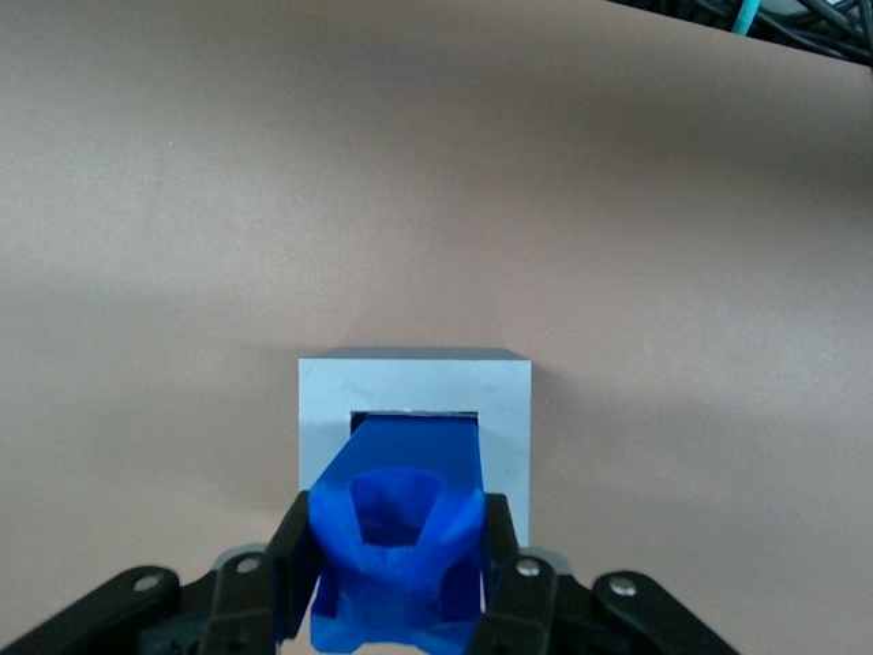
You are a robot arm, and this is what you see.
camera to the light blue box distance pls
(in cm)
20.5
